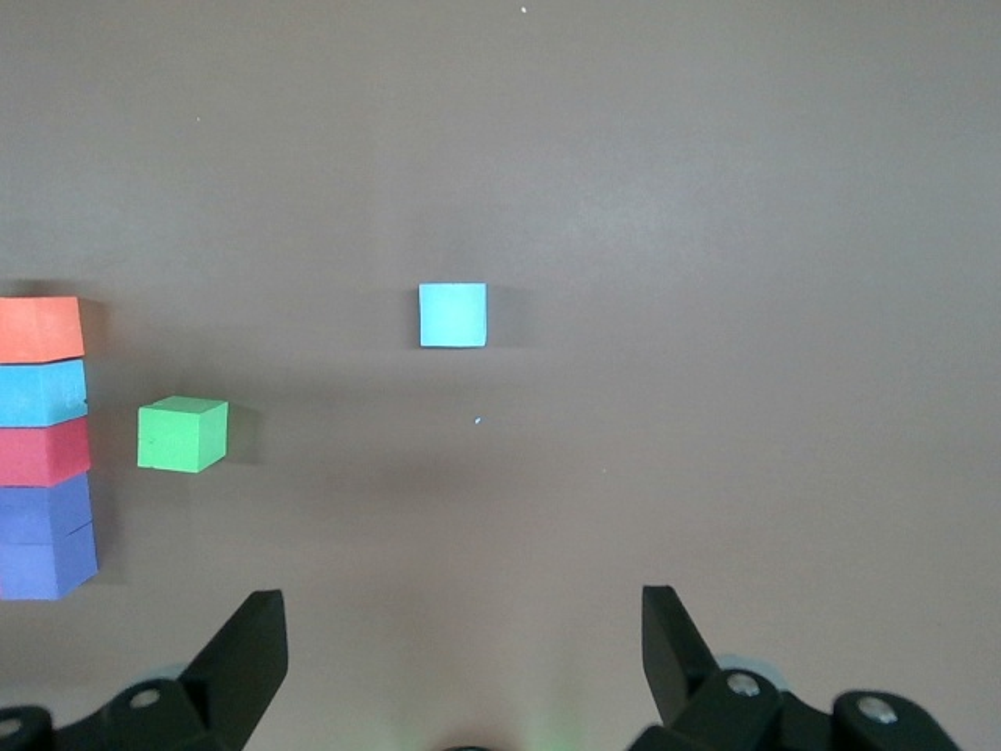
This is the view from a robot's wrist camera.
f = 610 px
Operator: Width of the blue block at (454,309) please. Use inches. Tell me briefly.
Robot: The span of the blue block at (454,309) from edge to edge is 2.4 in.
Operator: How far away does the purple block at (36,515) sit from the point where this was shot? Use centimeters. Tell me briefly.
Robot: The distance between the lens and the purple block at (36,515) is 59.9 cm.
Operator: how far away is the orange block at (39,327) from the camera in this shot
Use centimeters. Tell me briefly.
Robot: The orange block at (39,327) sits 57.4 cm from the camera.
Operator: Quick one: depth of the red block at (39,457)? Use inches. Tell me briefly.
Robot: The camera sees the red block at (39,457) at a depth of 23.5 in.
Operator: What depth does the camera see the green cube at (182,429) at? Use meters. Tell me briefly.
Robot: From where the picture was taken, the green cube at (182,429) is about 0.583 m away.
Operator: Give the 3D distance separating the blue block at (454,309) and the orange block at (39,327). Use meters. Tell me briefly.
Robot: distance from the blue block at (454,309) to the orange block at (39,327) is roughly 0.399 m
